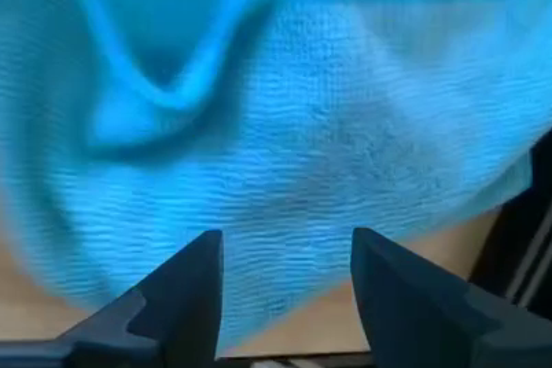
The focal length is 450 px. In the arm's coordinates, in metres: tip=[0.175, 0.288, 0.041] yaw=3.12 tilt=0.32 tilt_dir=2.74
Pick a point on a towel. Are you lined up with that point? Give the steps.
Towel: pixel (269, 102)
Spot straight below the gripper: (239, 171)
Offset right in the image ~ 0.011 m
Offset up in the image ~ 0.022 m
Image right, in the arm's axes = (cos(yaw), sin(yaw)) = (cos(3.12), sin(3.12)) = (-1.000, 0.022)
Image up, in the arm's axes = (-sin(yaw), cos(yaw)) = (-0.022, -1.000)
Move = offset right * image right + offset up * image up = 0.011 * (-1.000, 0.022) + 0.022 * (-0.022, -1.000) = (-0.011, -0.022) m
New position = tip + move = (0.175, 0.288) + (-0.011, -0.022) = (0.164, 0.266) m
Length of the move = sqrt((-0.011)**2 + (-0.022)**2) = 0.025 m
Lined up (within 0.02 m)? 0.025 >= 0.02, so no
